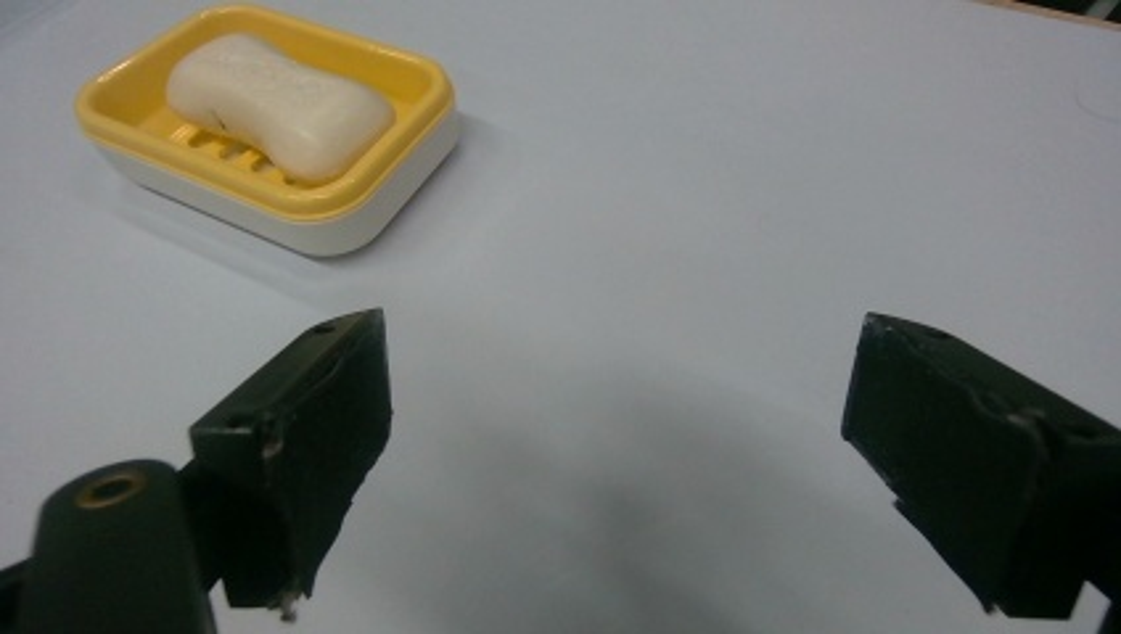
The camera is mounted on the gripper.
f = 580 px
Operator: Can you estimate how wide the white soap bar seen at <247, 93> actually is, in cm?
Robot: It measures about 3.7 centimeters.
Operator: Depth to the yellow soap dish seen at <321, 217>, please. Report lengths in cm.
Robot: That's 19.5 centimeters.
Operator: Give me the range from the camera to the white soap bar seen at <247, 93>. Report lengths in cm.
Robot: The camera is 21.5 centimeters from the white soap bar seen at <247, 93>.
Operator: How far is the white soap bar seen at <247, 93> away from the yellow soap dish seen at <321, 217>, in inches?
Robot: I get 2.6 inches.
